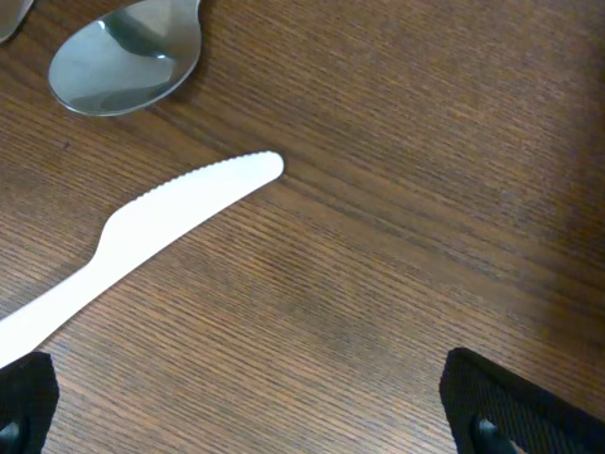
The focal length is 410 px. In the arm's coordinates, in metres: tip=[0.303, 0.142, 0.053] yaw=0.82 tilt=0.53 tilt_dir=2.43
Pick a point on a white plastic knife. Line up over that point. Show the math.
White plastic knife: at (168, 212)
Going straight down, the gripper lands at: (254, 326)
Gap right in the picture ~ -0.035 m
Gap up in the picture ~ 0.044 m
Picture right, in the arm's axes = (cos(yaw), sin(yaw)) = (cos(0.82), sin(0.82)) = (0.682, 0.731)
Picture up, in the arm's axes = (-sin(yaw), cos(yaw)) = (-0.731, 0.682)
Move = gap right * picture right + gap up * picture up = -0.035 * (0.682, 0.731) + 0.044 * (-0.731, 0.682) = (-0.056, 0.004) m
New position = tip + move = (0.303, 0.142) + (-0.056, 0.004) = (0.247, 0.146) m
Distance to move = sqrt((-0.056)**2 + 0.004**2) = 0.056 m
Already lined up (within 0.02 m)? 0.056 >= 0.02, so no
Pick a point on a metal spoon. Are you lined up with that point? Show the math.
Metal spoon: at (126, 61)
Going straight down, the gripper lands at: (254, 326)
Gap right in the picture ~ -0.048 m
Gap up in the picture ~ 0.099 m
Picture right, in the arm's axes = (cos(yaw), sin(yaw)) = (cos(0.82), sin(0.82)) = (0.682, 0.731)
Picture up, in the arm's axes = (-sin(yaw), cos(yaw)) = (-0.731, 0.682)
Move = gap right * picture right + gap up * picture up = -0.048 * (0.682, 0.731) + 0.099 * (-0.731, 0.682) = (-0.105, 0.032) m
New position = tip + move = (0.303, 0.142) + (-0.105, 0.032) = (0.198, 0.174) m
Distance to move = sqrt((-0.105)**2 + 0.032**2) = 0.110 m
Lined up (within 0.02 m)? 0.110 >= 0.02, so no
